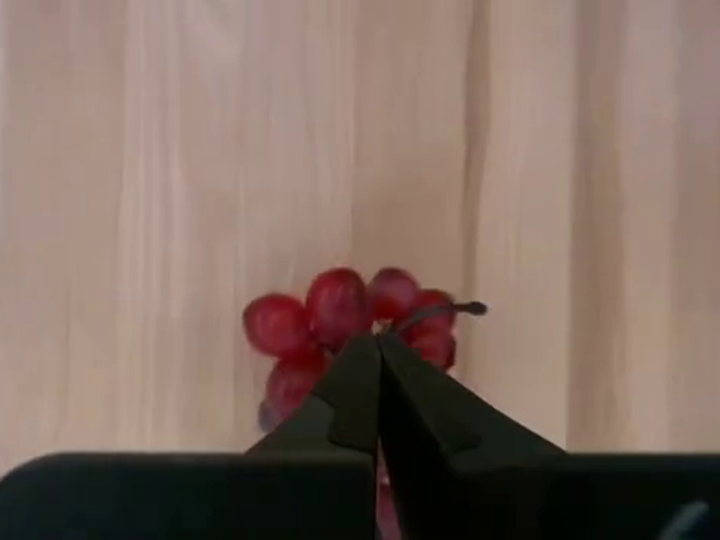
* **depth to the spot at (x=497, y=201):** 21cm
* **further back: the spot at (x=209, y=351) or the spot at (x=632, y=504):** the spot at (x=209, y=351)
* **the spot at (x=608, y=194) or the spot at (x=543, y=444) in front:** the spot at (x=543, y=444)
* **lens-to-spot at (x=515, y=200) distance:** 21cm
* **the spot at (x=683, y=45) depth:** 22cm
